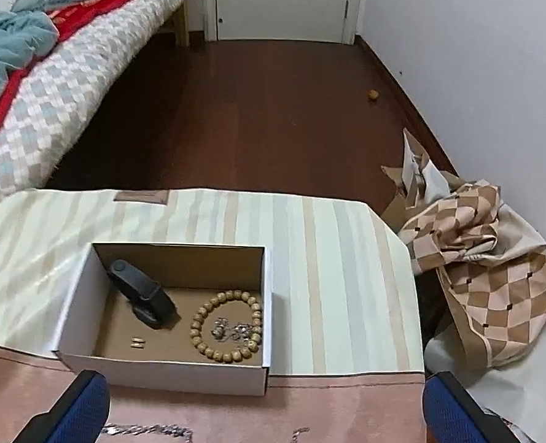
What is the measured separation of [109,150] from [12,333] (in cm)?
111.4

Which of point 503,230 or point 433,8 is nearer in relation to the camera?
point 503,230

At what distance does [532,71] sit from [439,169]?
580mm

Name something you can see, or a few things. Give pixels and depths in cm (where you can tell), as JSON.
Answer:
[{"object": "white cardboard box", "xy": [164, 371], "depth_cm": 27.0}, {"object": "wooden bead bracelet", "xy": [230, 328]}, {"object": "silver bracelet", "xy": [161, 429]}, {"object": "black watch", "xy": [144, 294], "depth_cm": 32.7}]

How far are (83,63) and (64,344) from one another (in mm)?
790

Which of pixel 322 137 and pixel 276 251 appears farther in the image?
pixel 322 137

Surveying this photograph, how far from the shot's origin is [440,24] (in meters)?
1.171

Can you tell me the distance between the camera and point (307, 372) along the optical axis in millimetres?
329

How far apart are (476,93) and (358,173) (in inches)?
19.48

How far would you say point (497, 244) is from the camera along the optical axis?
0.699 metres

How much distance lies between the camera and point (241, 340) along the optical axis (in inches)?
13.66

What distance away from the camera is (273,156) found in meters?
1.309

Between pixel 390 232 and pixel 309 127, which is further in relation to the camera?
pixel 309 127

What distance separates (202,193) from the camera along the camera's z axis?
19.21 inches

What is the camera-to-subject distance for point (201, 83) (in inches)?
67.05

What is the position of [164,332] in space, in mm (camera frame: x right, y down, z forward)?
(-106, 108, 348)

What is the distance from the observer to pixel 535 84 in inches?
28.73

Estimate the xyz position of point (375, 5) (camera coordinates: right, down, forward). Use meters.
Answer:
(0.564, -1.216, 1.803)
